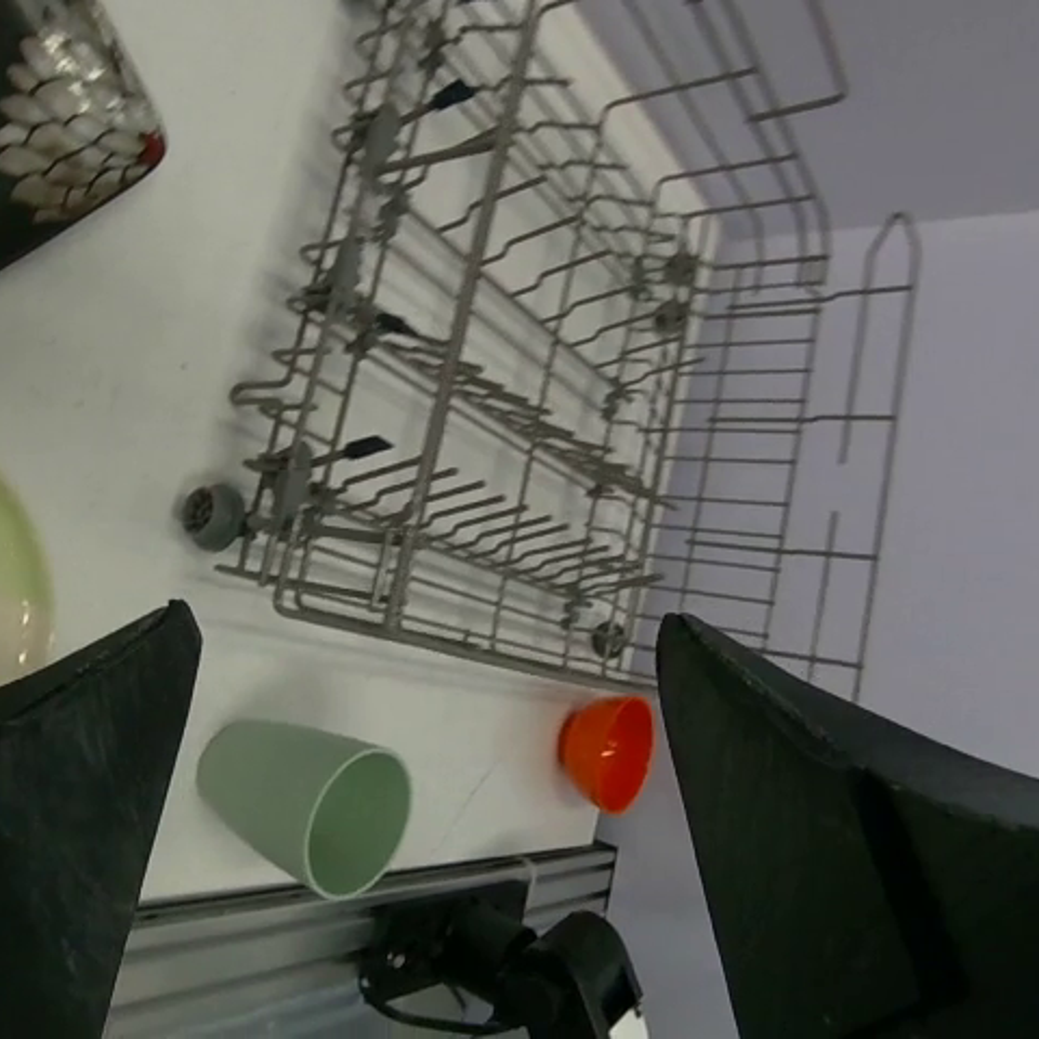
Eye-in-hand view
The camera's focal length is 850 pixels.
Input: To tow the cup toward the nearer side edge of the picture, do you pull it right?
a: yes b: no
Output: b
Input: With pixel columns counted from the left edge, is the cup's column minus the centre column positive or negative?
a: positive b: negative
Output: b
